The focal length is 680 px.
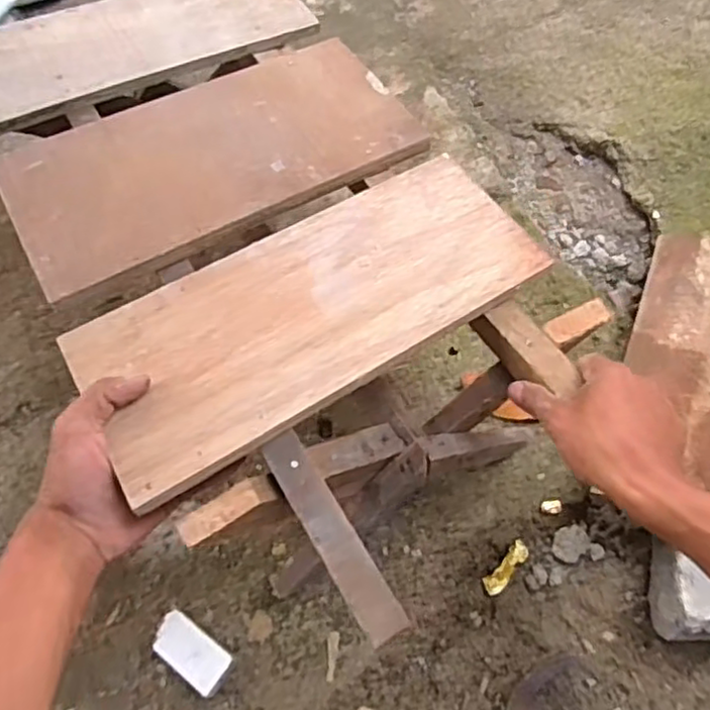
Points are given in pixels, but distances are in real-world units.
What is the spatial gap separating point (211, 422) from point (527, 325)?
24.3 centimetres

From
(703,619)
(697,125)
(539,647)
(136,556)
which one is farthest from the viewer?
(697,125)

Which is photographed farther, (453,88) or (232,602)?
(453,88)

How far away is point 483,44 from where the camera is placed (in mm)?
930

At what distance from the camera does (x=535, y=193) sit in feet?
2.821

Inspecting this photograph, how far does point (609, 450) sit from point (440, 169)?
0.948ft

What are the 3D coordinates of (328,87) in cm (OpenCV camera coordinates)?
(-2.5, -26.2, 64.2)

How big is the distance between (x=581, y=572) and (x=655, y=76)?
2.178ft

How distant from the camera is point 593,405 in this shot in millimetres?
440

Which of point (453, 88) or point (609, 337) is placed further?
point (453, 88)

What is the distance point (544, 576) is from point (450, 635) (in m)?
0.101

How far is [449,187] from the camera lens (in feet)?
1.871

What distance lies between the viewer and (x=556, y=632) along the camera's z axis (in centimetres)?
61.7

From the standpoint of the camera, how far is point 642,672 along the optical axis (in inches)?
23.36

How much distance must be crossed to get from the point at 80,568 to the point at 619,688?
0.441 meters

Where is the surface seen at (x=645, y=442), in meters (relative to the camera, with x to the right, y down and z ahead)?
(0.181, 0.053, 0.415)

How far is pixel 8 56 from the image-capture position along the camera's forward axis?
2.201 feet

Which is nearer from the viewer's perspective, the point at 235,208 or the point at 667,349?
the point at 235,208

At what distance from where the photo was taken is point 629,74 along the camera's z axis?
2.884 feet

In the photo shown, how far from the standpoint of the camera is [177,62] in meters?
0.687

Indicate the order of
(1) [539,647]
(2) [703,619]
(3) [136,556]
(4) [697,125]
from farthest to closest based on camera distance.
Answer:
(4) [697,125], (3) [136,556], (1) [539,647], (2) [703,619]

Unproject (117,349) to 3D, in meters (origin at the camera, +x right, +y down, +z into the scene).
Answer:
(-0.168, -0.007, 0.512)

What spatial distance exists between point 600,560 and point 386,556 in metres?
0.199
